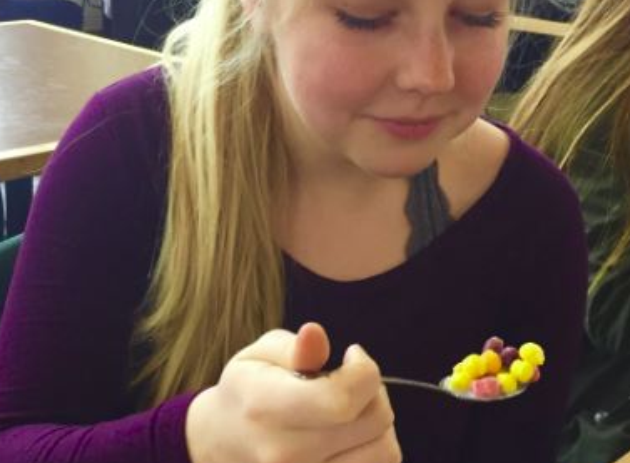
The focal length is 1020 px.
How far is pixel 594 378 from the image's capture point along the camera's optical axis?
1344 mm

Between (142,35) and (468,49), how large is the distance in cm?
327

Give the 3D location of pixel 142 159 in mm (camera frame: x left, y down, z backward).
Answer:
(155, -65, -911)

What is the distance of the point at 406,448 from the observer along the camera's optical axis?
1.00 m

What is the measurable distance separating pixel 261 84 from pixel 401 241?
20 centimetres

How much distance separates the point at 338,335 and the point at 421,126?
0.75ft

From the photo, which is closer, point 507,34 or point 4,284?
point 507,34

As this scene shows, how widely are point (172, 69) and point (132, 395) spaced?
0.31 metres

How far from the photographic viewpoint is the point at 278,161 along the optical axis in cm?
94

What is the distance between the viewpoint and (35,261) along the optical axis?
2.84 ft

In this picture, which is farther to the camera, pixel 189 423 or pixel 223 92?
pixel 223 92

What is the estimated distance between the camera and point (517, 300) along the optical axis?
1013 mm

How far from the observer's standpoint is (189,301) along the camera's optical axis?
90 centimetres

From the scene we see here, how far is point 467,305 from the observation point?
38.4 inches

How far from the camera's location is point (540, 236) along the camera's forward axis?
1.01m

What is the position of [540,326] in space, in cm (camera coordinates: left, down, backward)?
(-22, 9, -102)

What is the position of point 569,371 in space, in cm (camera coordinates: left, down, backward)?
(-26, 14, -105)

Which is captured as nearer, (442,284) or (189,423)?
(189,423)

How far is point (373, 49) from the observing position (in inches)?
30.1

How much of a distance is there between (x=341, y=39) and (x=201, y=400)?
285mm

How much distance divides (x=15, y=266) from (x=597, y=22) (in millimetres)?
860
